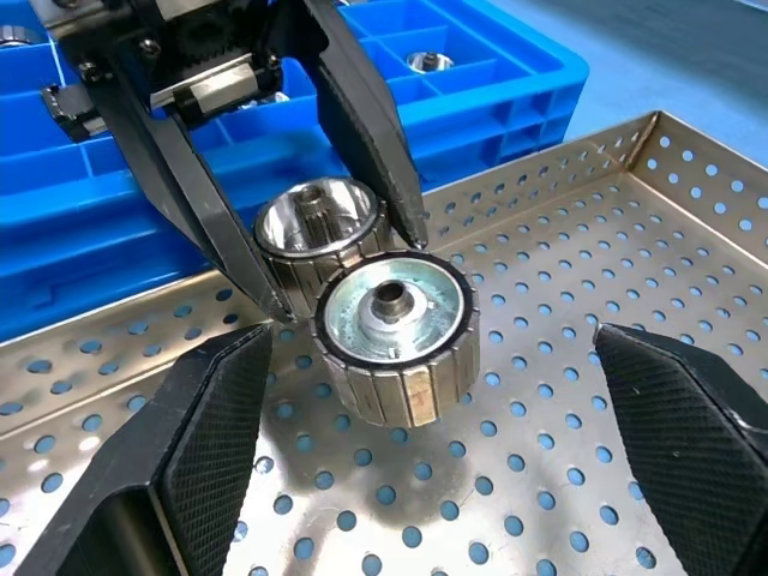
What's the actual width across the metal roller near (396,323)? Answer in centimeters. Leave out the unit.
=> 3.4
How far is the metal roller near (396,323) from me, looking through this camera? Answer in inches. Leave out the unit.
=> 4.0
